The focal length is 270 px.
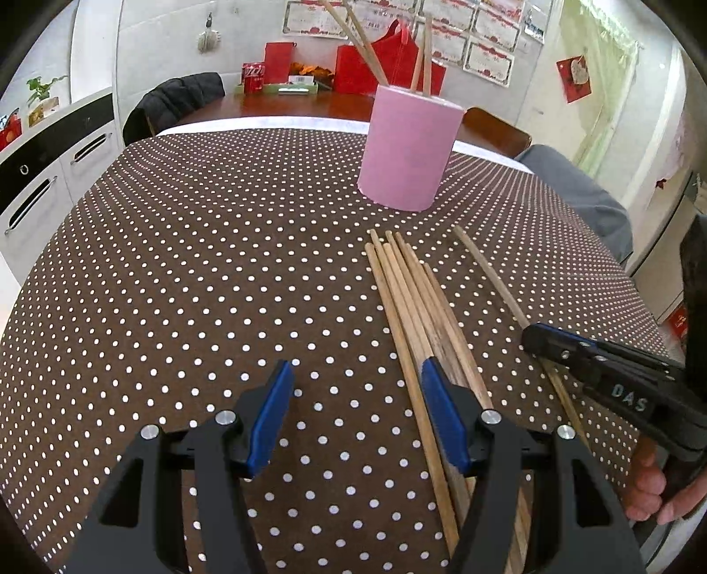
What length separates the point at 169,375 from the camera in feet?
0.356

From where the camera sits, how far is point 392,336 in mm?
149

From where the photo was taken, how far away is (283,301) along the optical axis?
0.152m

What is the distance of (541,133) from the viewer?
119.8cm

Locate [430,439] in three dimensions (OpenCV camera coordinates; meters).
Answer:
(0.035, 0.067, 0.111)

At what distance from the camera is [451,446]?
7.3cm

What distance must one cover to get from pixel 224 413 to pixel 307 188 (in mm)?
216

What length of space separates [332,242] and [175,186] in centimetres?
18.1

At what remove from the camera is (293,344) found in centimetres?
13.5

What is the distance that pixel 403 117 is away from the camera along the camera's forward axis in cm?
18.0

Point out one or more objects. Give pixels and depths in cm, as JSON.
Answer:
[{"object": "wooden table", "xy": [287, 104], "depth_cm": 52.3}, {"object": "grey cushion", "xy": [575, 190], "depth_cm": 48.0}, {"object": "pink cylindrical holder", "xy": [409, 150], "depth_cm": 19.9}, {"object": "brown polka-dot tablecloth", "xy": [199, 264], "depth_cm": 15.8}]

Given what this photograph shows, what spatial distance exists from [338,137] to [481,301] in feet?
1.063

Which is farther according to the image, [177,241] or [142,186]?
[142,186]

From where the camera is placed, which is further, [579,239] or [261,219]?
[579,239]

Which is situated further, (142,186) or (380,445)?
(142,186)

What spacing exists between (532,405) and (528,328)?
0.052m

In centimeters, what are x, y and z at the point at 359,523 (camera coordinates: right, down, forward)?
(0.1, 9.4, 8.3)

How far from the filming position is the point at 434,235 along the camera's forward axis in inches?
8.75
